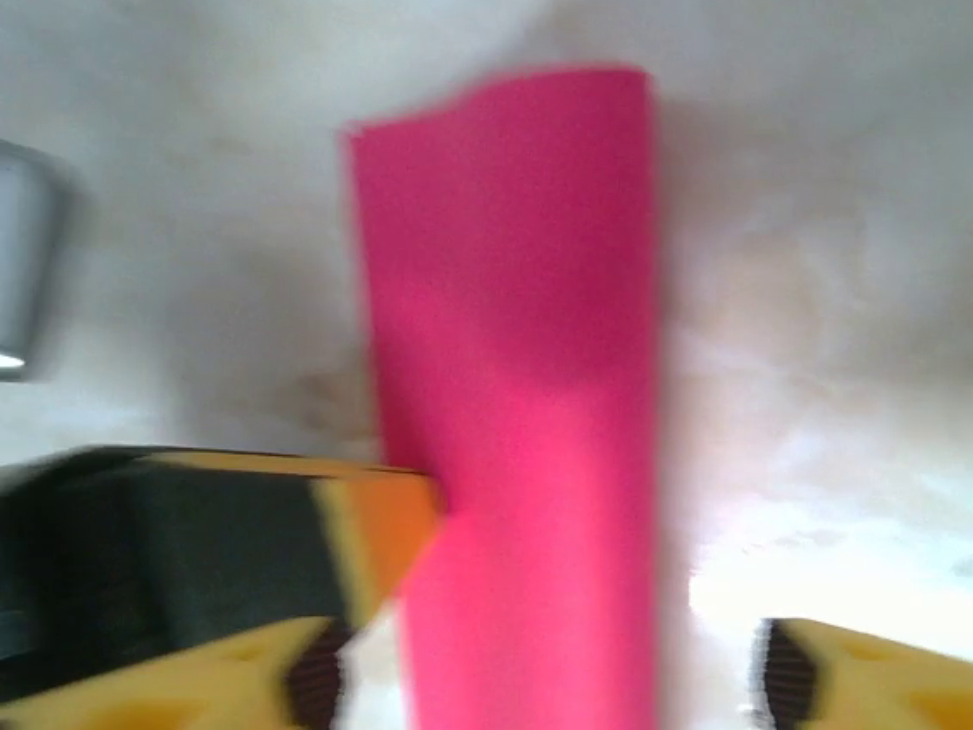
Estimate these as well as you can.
1. State the distance between the gripper fingertips and the paper at column 526, row 420. Answer in a sentence.
Measured from the fingertips, the paper at column 526, row 420 is 2.9 in away.
